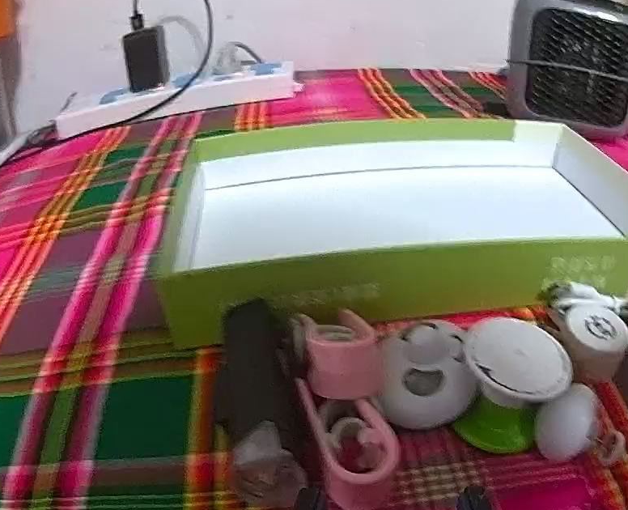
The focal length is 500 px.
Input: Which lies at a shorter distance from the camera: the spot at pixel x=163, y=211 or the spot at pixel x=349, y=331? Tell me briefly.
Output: Looks like the spot at pixel x=349, y=331.
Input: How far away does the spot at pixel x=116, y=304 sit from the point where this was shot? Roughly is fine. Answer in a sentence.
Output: I'd estimate 23 centimeters.
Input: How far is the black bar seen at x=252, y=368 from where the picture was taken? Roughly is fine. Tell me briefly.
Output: 15 centimeters.
